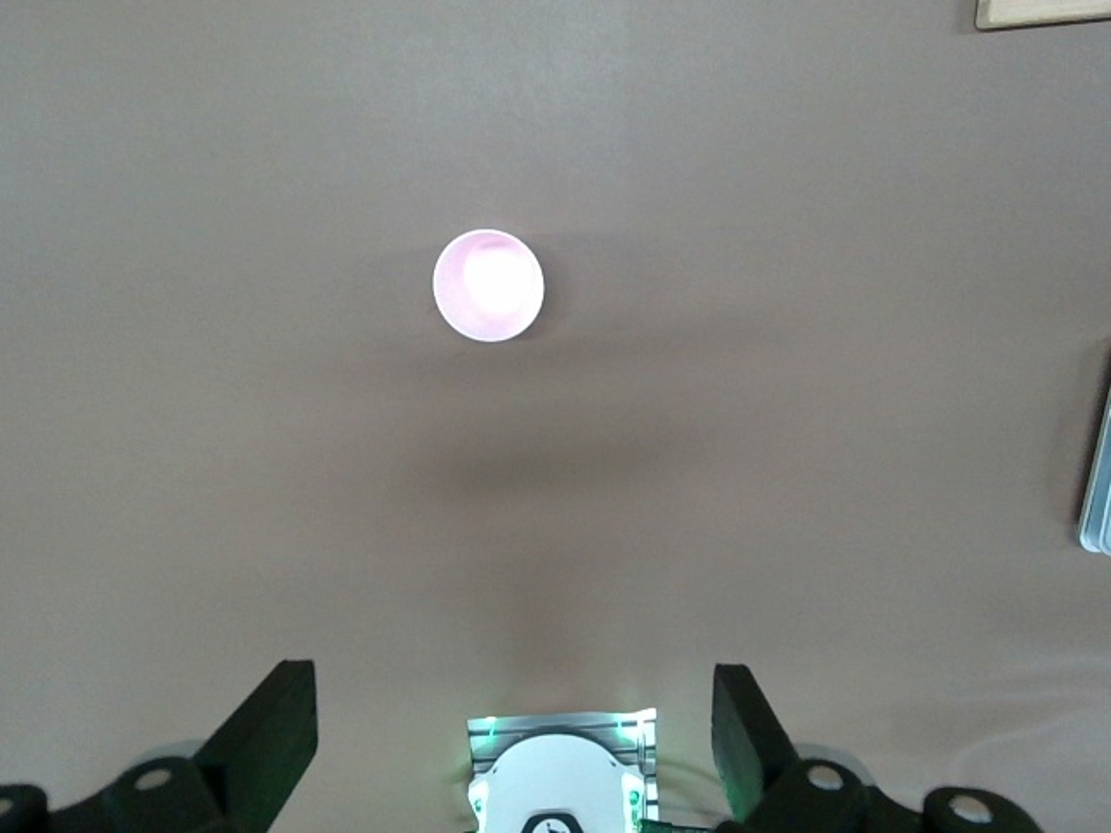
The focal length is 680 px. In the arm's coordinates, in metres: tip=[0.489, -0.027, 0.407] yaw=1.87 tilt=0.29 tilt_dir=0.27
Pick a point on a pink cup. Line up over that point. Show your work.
Pink cup: at (488, 285)
Going straight down, the gripper lands at: (549, 311)
Offset right in the image ≈ -0.046 m
Offset up in the image ≈ 0.027 m
Image right, in the arm's axes = (cos(yaw), sin(yaw)) = (cos(1.87), sin(1.87)) = (-0.295, 0.956)
Image up, in the arm's axes = (-sin(yaw), cos(yaw)) = (-0.956, -0.295)
Move = offset right * image right + offset up * image up = -0.046 * (-0.295, 0.956) + 0.027 * (-0.956, -0.295) = (-0.012, -0.052) m
Goal = tip + move = (0.489, -0.027) + (-0.012, -0.052) = (0.477, -0.079) m
Distance to move = sqrt((-0.012)^2 + (-0.052)^2) = 0.053 m
Lined up already (within 0.02 m)? 0.053 >= 0.02, so no
